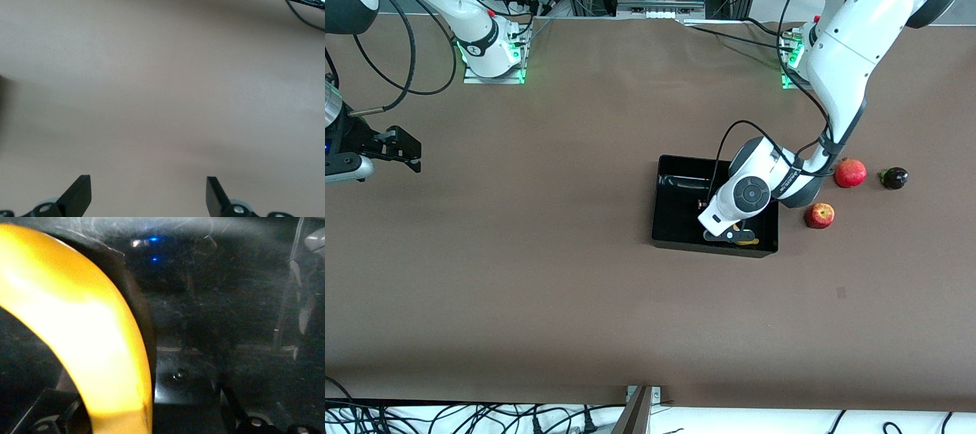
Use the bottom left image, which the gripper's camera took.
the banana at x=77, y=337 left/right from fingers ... 32 millimetres to the left
